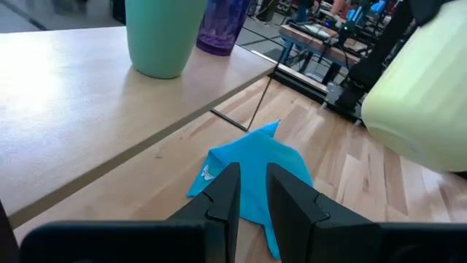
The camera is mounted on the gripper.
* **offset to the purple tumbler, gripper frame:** Left: 0.026 m, up: 0.093 m, forward: 0.255 m.
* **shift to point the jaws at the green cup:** Left: 0.071 m, up: 0.077 m.
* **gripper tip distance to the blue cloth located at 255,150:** 0.258 m.
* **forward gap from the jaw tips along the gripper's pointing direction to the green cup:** 0.119 m.
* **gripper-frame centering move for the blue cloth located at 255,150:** Right: 0.021 m, down: 0.095 m.
